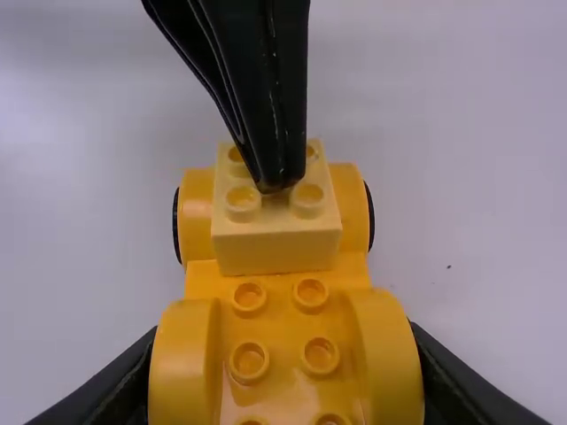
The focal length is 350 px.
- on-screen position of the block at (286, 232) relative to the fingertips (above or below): Above.
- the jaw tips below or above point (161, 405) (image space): Above.
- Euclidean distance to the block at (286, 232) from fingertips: 3 cm.
